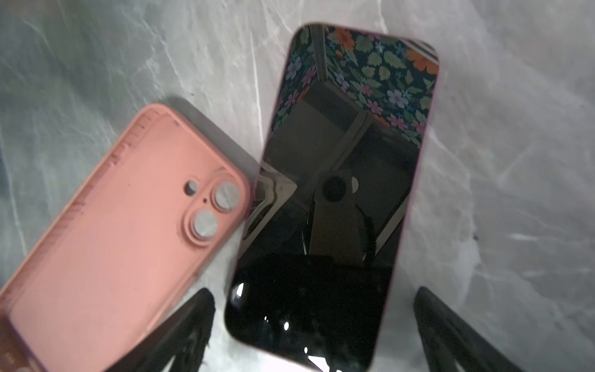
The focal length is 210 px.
**Question:** Where along the depth axis is the surface at (465, 33), counting from the camera?
**Answer:** ~10.5 centimeters

**Question:** In this picture, how far from the camera is the pink phone case near (113, 245)?
**Answer:** ~11.2 centimeters

**Question:** distance camera the surface at (250, 294)
**Answer:** ~10.0 centimeters

**Question:** Compute the depth of the surface at (433, 353) in camera coordinates.
**Answer:** ~8.1 centimeters

